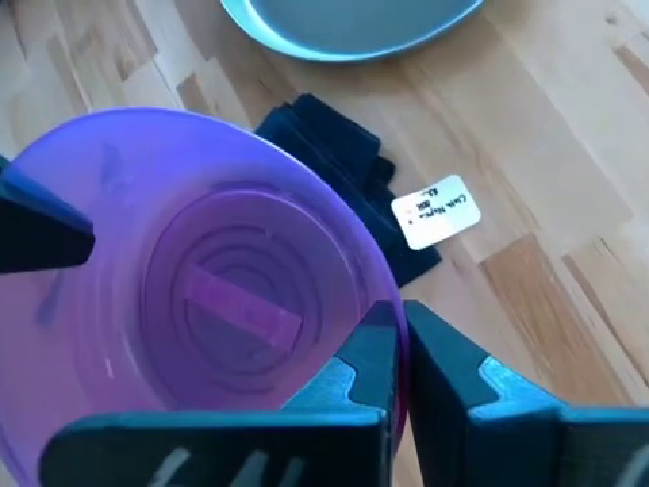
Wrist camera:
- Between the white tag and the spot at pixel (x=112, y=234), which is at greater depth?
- The white tag.
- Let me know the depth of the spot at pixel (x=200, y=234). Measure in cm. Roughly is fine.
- Approximately 13 cm.
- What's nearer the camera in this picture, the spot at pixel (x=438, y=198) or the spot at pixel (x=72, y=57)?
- The spot at pixel (x=438, y=198).
